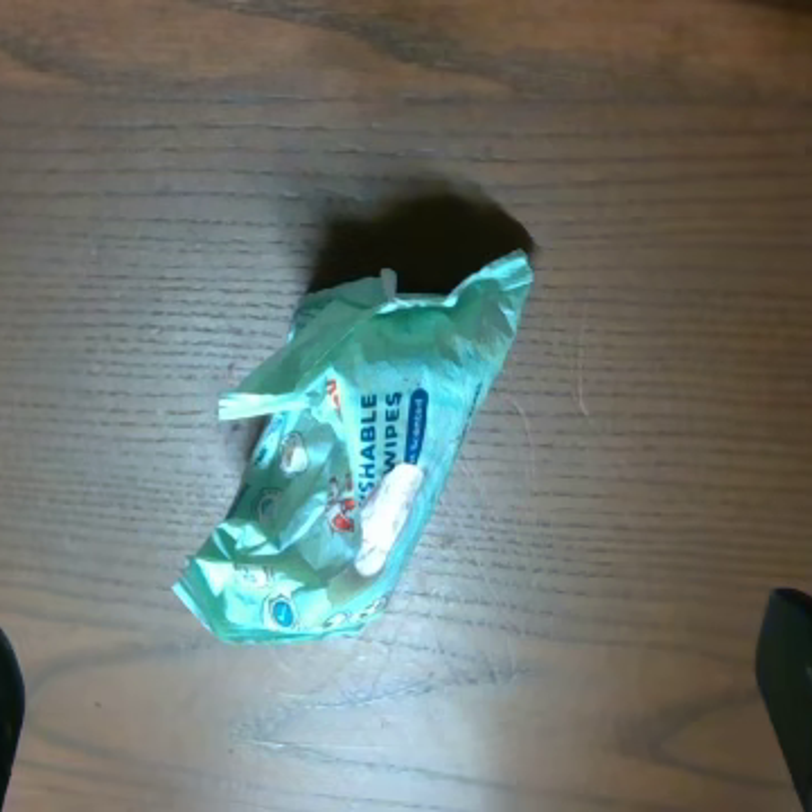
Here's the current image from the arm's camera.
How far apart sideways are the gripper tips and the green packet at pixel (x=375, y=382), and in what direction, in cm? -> Roughly 0.2 cm to the right for the green packet.
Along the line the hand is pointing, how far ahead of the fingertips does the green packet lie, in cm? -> Something like 7.2 cm.
